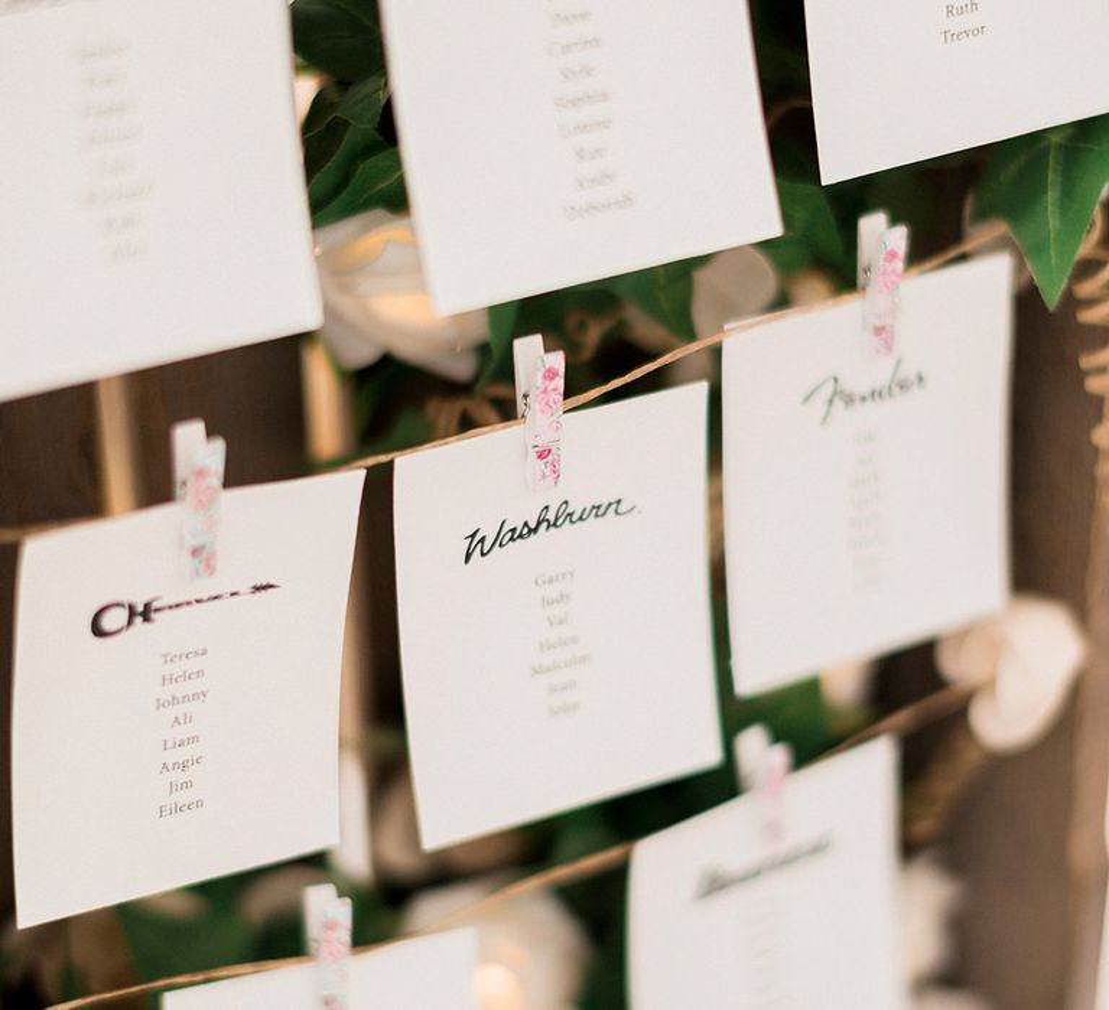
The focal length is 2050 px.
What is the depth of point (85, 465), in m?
0.472
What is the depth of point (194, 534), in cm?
45.4
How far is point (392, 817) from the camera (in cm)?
54.5
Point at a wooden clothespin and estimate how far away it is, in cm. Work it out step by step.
Location: (198, 494)
Edge pixels: (195, 419), (201, 577)
Apparent span = √((201 - 195)² + (577 - 419)²) = 158 px
Real span ≈ 3.5 cm
Depth = focal length × real span / apparent span = 2050 × 3.5 / 158 = 45.4 cm
